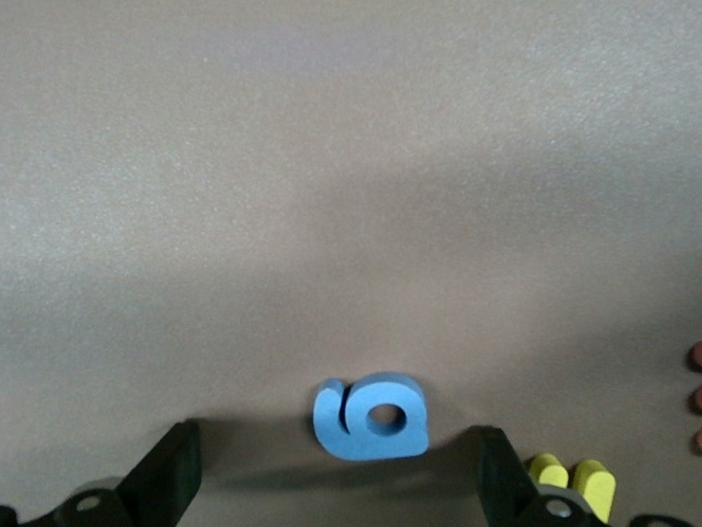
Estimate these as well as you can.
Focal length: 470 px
[request] Along the viewing direction, how far away is the surface at (51, 144)? A rough figure will do.
[reply] Estimated at 5 inches.
[request] Distance from camera to the surface at (432, 120): does it exceed 2.4 inches?
[reply] yep
[request] In this picture, how far from the camera is the surface at (503, 333)? A rough figure will do.
[reply] It's 5 inches away.
[request] Find the distance between the surface at (432, 120) and the surface at (500, 301). A rough figure will do.
[reply] About 2 inches.
[request] Tell me how far it is between the surface at (452, 367) and the surface at (51, 144). A rough figure will do.
[reply] Roughly 5 inches in a straight line.
